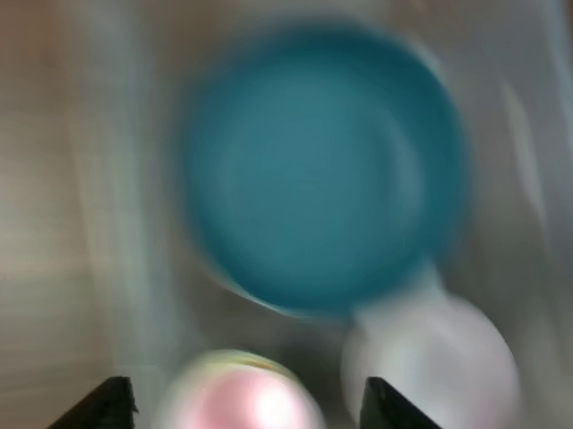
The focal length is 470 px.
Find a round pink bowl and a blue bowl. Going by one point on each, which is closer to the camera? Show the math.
Round pink bowl: at (241, 422), depth ≈ 25.3 cm
Blue bowl: at (325, 165), depth ≈ 37.0 cm
Comparison: 25.3 < 37.0
Answer: round pink bowl
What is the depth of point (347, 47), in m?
0.34
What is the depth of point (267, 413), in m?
0.25
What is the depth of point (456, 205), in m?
0.34
